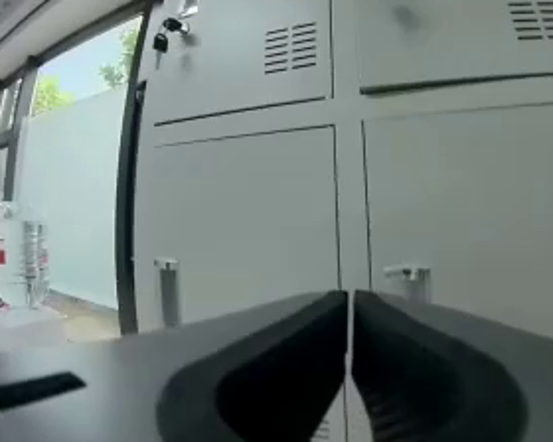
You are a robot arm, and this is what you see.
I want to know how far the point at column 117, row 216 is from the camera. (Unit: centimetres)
146.7
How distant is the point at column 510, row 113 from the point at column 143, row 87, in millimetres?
1621
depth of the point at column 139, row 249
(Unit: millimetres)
424
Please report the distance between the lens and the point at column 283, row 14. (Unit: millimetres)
320
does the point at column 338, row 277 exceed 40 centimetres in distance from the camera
Nope
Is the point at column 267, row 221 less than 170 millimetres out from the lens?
Nope
